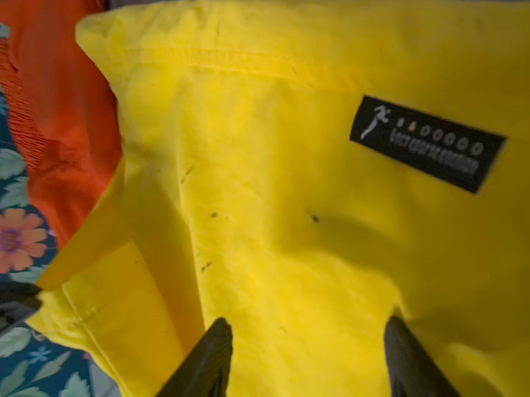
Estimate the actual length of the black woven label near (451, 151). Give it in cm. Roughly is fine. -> 4cm.
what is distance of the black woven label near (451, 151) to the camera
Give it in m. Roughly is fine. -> 0.07m.
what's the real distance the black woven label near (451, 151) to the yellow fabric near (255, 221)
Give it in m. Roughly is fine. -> 0.08m.
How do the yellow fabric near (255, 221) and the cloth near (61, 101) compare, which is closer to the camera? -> The yellow fabric.
